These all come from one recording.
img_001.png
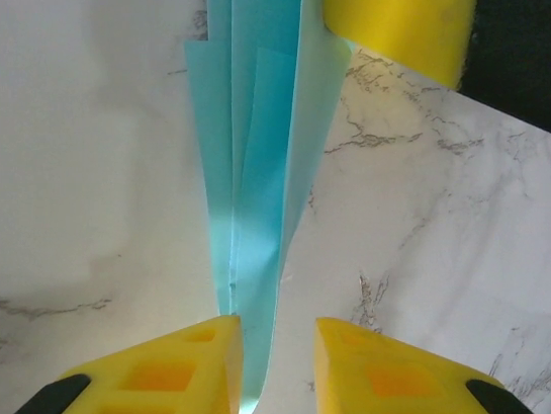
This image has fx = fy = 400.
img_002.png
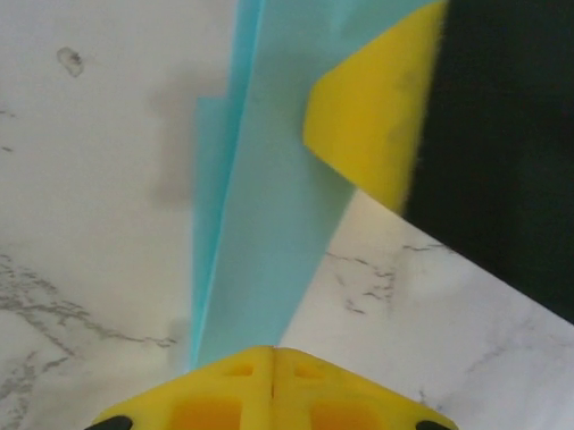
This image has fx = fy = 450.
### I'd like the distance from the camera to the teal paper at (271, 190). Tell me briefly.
Approximately 4.1 in.

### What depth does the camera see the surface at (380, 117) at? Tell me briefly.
3.1 in.

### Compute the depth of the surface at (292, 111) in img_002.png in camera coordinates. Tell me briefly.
Depth: 4.2 in.

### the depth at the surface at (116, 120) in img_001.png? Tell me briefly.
Close to 3.4 in.

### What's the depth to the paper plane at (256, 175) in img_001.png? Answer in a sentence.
It's roughly 4.1 in from the lens.

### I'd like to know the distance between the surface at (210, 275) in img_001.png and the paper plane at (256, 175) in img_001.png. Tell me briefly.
Estimated: 1.1 in.

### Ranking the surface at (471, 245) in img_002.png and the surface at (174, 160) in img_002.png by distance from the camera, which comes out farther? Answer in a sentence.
I think the surface at (174, 160) in img_002.png.

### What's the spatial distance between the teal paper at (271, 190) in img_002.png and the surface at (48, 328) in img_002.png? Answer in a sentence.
It comes to 2.2 in.

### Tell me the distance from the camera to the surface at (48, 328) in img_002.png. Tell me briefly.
3.3 in.

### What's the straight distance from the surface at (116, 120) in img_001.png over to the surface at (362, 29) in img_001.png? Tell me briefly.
Straight line: 2.3 in.

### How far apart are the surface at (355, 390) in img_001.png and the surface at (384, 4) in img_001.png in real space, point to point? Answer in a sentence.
I'd say 2.9 in.

